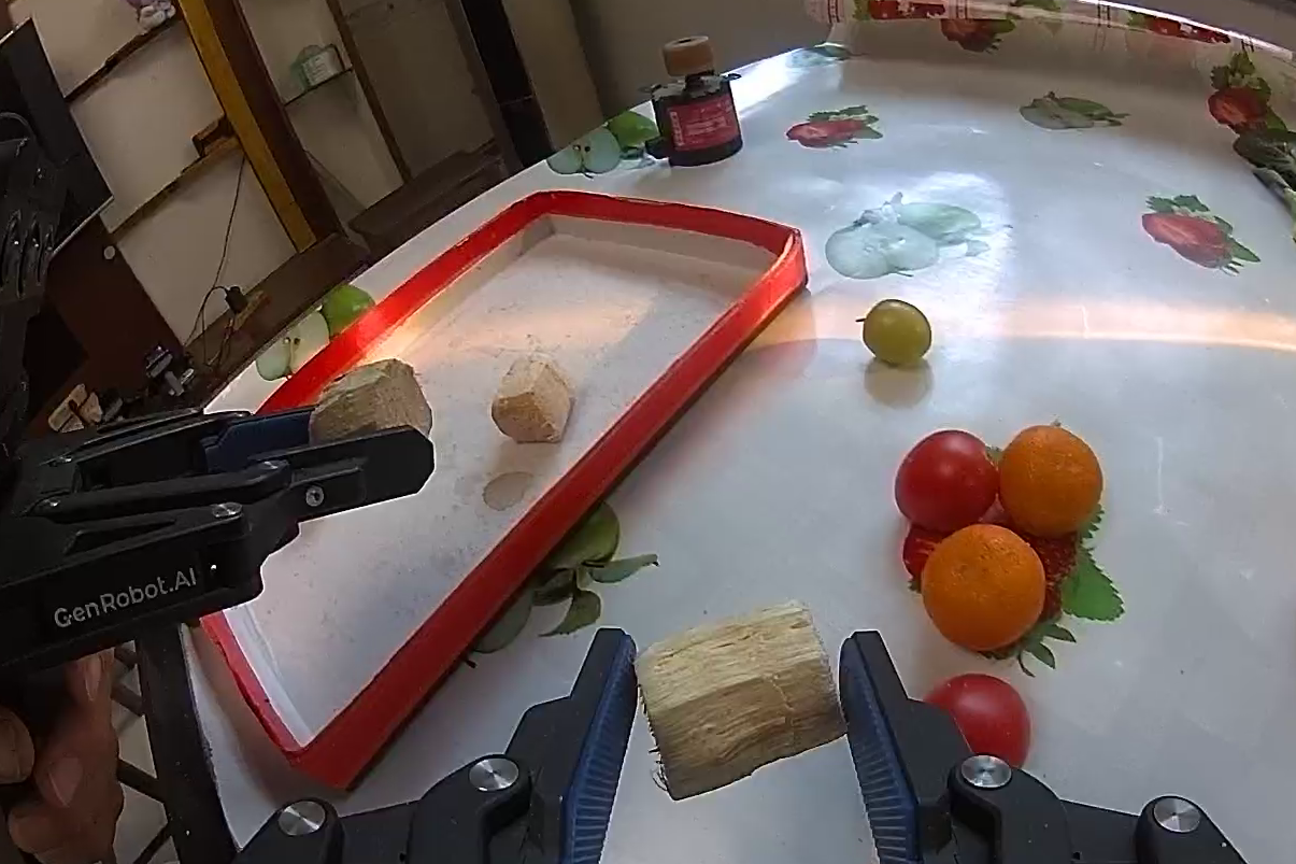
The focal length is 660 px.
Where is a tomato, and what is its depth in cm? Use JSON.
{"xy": [945, 481], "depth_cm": 19.4}
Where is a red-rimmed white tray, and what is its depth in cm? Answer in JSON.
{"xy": [641, 297], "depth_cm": 32.6}
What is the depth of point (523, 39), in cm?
155.6
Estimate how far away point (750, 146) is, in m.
0.45
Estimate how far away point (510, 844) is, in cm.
6.6
